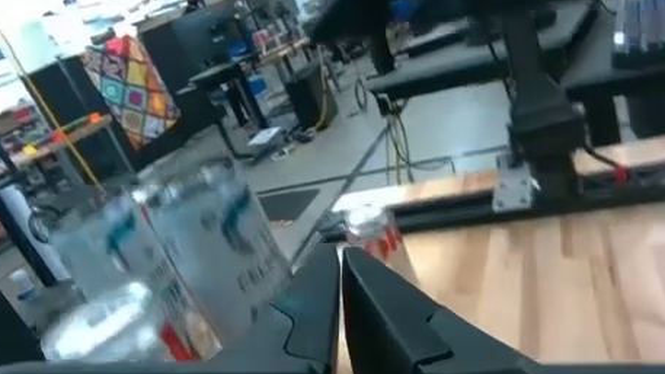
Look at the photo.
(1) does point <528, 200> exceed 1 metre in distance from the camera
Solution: No.
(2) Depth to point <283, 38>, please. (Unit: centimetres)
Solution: 465.8 centimetres.
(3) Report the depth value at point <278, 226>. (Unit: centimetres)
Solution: 304.4 centimetres.
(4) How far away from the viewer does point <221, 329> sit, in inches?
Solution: 9.9 inches.
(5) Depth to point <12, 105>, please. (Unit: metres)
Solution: 4.486 metres.
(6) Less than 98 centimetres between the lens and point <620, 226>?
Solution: Yes.
